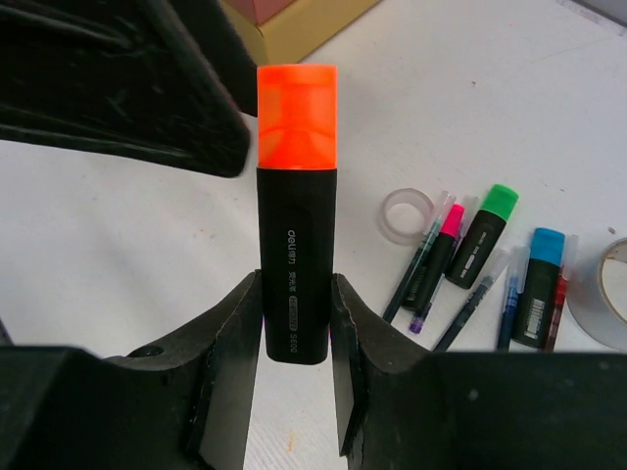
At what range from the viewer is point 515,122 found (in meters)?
0.402

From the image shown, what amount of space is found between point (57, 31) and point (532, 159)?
411 mm

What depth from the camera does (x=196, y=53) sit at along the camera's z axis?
0.086m

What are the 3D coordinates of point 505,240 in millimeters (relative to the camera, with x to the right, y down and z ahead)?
(178, -1, 354)

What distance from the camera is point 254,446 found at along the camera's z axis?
12.07 inches

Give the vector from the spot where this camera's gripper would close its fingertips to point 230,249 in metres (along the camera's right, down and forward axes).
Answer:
(-0.074, -0.009, 0.224)

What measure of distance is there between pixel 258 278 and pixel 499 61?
1.434ft

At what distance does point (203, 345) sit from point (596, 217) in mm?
400

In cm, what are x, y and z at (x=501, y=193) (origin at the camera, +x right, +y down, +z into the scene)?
(17.5, -4.4, 35.6)

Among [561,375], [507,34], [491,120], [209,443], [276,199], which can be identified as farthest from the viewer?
[507,34]

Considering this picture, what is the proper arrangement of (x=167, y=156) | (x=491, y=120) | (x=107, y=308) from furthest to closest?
(x=491, y=120) > (x=107, y=308) > (x=167, y=156)

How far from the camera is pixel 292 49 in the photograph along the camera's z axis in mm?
430

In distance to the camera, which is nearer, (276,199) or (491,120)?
(276,199)

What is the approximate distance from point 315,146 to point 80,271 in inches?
13.76

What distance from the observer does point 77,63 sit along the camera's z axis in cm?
8.3

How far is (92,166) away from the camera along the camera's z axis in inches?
16.72

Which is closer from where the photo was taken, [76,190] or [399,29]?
[76,190]

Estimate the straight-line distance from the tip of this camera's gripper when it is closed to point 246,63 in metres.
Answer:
0.094

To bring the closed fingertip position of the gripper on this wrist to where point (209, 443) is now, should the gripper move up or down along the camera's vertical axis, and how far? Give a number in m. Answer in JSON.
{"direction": "down", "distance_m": 0.020}

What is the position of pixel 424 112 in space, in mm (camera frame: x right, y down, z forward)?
(121, -140, 416)

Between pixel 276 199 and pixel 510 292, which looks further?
pixel 510 292

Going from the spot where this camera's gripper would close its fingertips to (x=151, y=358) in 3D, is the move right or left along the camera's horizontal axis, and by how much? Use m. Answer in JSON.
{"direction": "left", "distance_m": 0.023}

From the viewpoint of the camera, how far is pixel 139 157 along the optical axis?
0.095m

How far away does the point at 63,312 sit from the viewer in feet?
1.188

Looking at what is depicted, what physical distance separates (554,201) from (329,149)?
329 millimetres

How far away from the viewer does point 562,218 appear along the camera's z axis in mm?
357

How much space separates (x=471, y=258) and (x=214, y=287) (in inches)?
9.28
